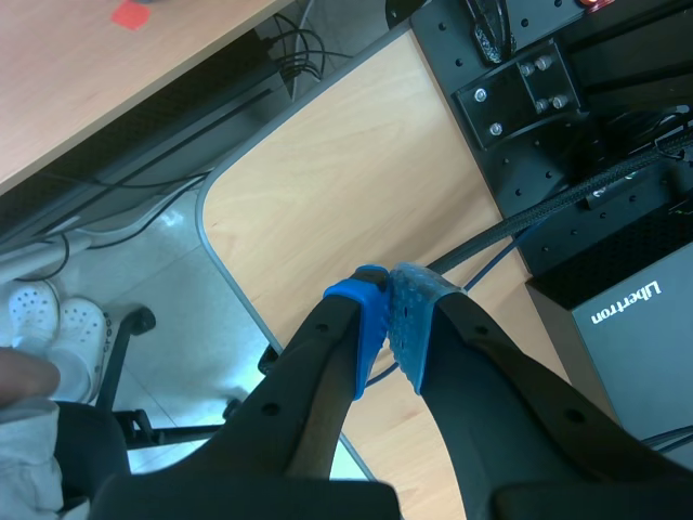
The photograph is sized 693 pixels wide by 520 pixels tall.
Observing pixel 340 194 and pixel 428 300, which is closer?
pixel 428 300

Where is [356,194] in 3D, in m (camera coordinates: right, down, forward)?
(0.006, -0.064, 0.370)

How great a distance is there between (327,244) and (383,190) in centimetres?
6.8

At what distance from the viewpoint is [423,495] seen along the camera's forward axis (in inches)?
17.94

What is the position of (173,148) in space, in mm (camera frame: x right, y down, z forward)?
(-238, -162, 573)

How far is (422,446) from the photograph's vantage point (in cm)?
43.8

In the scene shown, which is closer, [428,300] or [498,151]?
[428,300]

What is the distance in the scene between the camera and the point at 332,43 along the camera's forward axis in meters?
1.02

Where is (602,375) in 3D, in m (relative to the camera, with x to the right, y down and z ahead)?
(0.207, 0.088, 0.346)

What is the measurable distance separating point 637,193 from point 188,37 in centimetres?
41.1

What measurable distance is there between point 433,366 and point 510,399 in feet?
0.11

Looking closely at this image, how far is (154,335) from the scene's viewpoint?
1163 millimetres

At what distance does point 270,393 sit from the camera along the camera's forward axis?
7.2 cm

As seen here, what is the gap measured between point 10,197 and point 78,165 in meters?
0.09

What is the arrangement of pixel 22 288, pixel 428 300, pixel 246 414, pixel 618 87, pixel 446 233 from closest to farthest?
pixel 246 414, pixel 428 300, pixel 618 87, pixel 446 233, pixel 22 288

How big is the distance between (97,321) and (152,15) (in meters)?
0.95

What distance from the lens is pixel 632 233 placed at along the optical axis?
14.77 inches

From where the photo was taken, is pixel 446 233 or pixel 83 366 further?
pixel 83 366

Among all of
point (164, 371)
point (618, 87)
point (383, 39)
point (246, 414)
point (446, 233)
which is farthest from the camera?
point (164, 371)

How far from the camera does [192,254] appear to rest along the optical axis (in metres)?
1.11

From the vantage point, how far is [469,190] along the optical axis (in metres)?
0.38

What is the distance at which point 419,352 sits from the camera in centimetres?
11.1

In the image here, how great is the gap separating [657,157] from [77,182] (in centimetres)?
58.9
